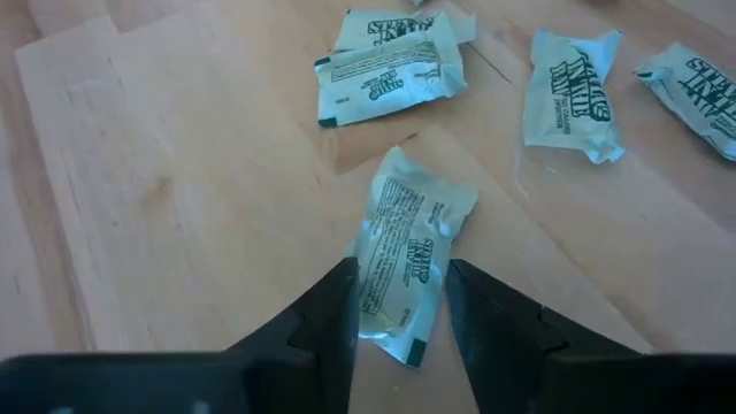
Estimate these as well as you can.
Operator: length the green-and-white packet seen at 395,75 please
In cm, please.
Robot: 5.4
